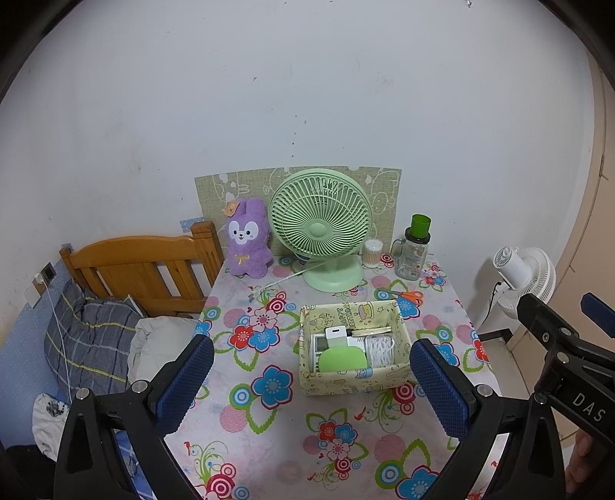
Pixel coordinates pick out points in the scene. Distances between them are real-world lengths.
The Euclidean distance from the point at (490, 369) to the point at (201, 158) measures 92 centimeters.
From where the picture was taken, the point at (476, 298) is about 93 centimeters away.
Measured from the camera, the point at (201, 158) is 57 centimeters away.
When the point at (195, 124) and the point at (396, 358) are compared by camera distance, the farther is the point at (195, 124).
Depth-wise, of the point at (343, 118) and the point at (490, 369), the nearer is the point at (490, 369).
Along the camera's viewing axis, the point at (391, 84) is 44 centimeters out.
